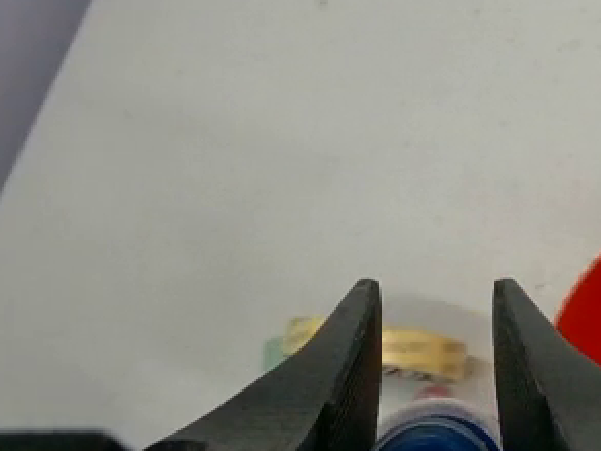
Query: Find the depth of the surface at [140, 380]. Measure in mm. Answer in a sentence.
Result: It's about 567mm away.
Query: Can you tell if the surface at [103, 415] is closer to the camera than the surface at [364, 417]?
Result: no
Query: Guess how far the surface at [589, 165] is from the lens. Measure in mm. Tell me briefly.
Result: 394mm, roughly.
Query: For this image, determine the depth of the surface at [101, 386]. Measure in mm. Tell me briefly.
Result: Looks like 591mm.
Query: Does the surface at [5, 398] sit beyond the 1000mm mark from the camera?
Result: no
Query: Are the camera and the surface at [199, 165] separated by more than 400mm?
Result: yes
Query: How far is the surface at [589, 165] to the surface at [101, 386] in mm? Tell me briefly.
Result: Just about 370mm.
